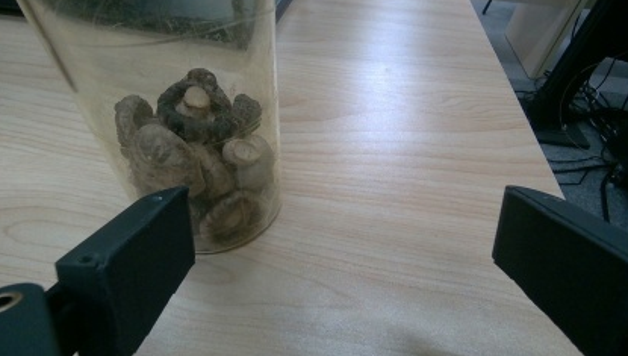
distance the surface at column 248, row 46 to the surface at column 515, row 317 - 13.5 cm
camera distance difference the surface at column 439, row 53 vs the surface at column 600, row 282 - 21.3 cm
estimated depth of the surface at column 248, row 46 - 9.6 cm
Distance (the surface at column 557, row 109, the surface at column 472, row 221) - 142.3 cm
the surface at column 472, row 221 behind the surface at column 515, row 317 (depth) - 3.0 cm
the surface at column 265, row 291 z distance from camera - 12.7 cm
